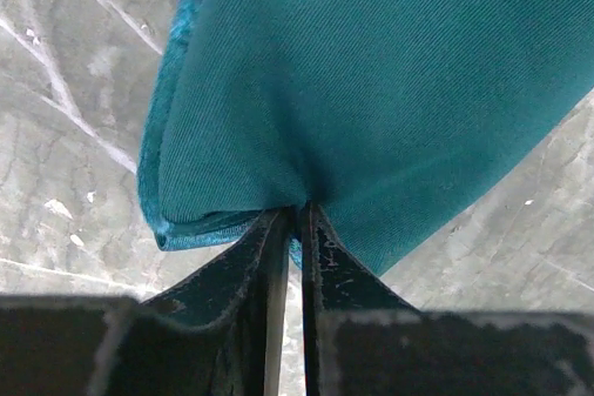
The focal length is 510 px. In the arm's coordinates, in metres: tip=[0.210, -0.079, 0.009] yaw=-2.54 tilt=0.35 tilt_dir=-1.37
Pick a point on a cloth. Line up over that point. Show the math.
Cloth: pixel (395, 41)
Going straight down, the gripper lands at: (293, 200)
Gap right in the image ≈ 0.020 m
Gap up in the image ≈ 0.056 m
Image right, in the arm's axes = (cos(yaw), sin(yaw)) = (cos(-2.54), sin(-2.54)) = (-0.824, -0.566)
Image up, in the arm's axes = (-sin(yaw), cos(yaw)) = (0.566, -0.824)
Move = gap right × image right + gap up × image up = 0.020 × (-0.824, -0.566) + 0.056 × (0.566, -0.824) = (0.015, -0.057) m
Goal = tip + move = (0.210, -0.079) + (0.015, -0.057) = (0.225, -0.136) m
Distance to move = √(0.015² + (-0.057)²) = 0.059 m
Lined up already (within 0.02 m)? 0.059 ≥ 0.02, so no
